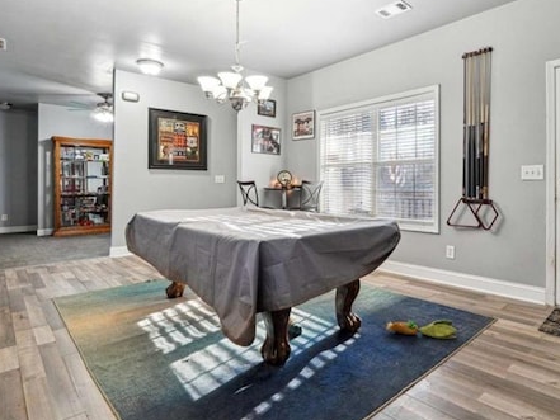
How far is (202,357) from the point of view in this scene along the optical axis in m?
2.21

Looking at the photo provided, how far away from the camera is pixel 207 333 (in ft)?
8.32

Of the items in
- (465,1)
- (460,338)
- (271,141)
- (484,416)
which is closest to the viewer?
(484,416)

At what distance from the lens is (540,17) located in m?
2.65

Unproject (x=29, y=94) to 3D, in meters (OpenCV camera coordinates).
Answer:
(-4.33, -2.06, 6.97)

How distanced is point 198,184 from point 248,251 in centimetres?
430

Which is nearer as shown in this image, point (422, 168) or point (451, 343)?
point (451, 343)

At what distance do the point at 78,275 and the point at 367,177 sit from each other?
3.39 m

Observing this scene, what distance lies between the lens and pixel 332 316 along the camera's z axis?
2.71 metres

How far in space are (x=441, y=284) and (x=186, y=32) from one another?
3.64 metres

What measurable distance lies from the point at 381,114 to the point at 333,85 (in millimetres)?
926

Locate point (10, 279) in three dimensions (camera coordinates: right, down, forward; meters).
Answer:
(-2.72, 0.70, 4.22)

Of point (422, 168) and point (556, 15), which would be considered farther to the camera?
point (422, 168)

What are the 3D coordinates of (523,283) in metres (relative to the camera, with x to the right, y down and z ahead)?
(2.08, 0.63, 2.86)

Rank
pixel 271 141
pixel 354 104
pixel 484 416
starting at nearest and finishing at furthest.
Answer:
pixel 484 416
pixel 354 104
pixel 271 141

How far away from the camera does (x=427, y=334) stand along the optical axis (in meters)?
2.26

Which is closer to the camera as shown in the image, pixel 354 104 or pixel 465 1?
pixel 465 1

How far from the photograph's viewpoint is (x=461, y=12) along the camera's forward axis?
3021mm

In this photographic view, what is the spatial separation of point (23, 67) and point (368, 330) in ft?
18.7

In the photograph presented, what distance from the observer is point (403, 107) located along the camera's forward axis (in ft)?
12.5

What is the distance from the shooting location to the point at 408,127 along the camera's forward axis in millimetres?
3763

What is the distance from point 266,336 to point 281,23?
2875 mm

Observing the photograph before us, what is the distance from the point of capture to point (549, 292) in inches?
106
